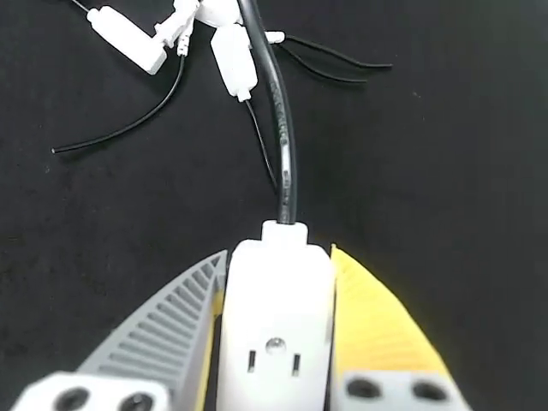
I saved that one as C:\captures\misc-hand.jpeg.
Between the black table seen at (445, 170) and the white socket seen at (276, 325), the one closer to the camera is the white socket.
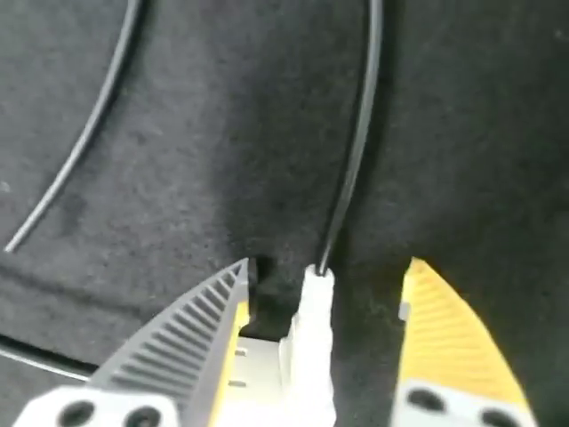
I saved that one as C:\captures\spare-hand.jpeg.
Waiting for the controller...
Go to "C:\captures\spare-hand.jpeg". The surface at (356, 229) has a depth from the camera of 11 cm.
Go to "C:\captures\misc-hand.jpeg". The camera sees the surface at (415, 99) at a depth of 42 cm.
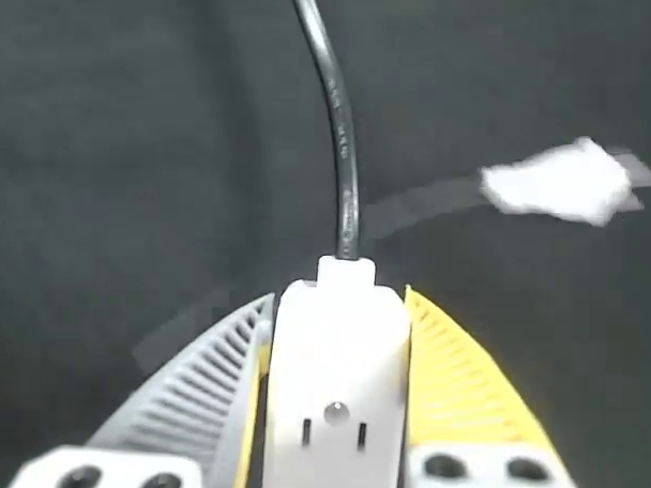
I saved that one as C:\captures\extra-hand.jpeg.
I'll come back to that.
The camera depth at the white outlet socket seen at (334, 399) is 12 cm.
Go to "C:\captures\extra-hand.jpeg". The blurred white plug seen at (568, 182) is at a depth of 17 cm.
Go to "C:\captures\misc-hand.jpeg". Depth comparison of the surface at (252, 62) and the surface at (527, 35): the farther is the surface at (527, 35).
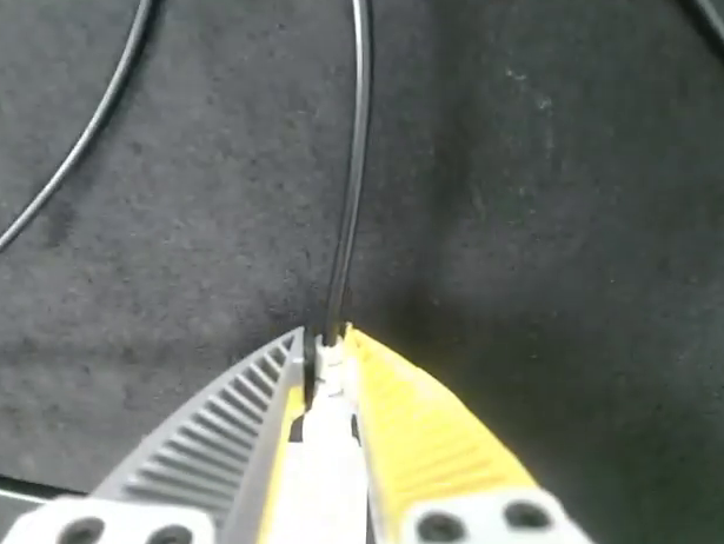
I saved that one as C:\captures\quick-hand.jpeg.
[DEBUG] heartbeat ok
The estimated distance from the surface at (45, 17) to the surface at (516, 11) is 11 cm.
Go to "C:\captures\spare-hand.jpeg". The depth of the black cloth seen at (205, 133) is 10 cm.
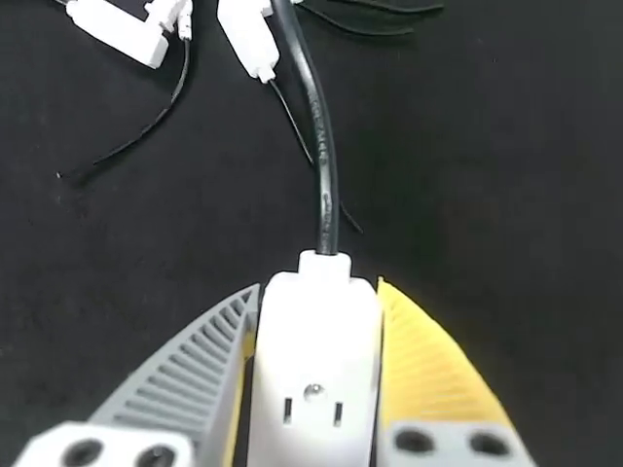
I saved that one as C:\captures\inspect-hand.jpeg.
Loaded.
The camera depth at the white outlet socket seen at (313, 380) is 12 cm.
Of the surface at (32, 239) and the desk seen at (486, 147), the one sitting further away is the desk seen at (486, 147).
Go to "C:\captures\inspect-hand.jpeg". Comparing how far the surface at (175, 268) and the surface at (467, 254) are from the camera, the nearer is the surface at (175, 268).
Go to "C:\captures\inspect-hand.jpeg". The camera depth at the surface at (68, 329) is 28 cm.
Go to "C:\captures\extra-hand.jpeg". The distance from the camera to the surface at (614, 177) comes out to 18 cm.
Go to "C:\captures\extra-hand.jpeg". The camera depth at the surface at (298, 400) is 11 cm.
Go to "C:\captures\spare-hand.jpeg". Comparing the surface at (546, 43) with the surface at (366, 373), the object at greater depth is the surface at (366, 373).
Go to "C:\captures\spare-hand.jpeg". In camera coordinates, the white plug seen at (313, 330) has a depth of 11 cm.
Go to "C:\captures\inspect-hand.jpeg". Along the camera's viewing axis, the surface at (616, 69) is 42 cm out.
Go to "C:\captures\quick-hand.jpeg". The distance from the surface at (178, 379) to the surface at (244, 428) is 9 cm.
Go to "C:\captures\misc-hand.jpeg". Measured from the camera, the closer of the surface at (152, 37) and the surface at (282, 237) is the surface at (282, 237).
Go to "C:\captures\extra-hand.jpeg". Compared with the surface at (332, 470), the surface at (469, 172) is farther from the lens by 5 cm.
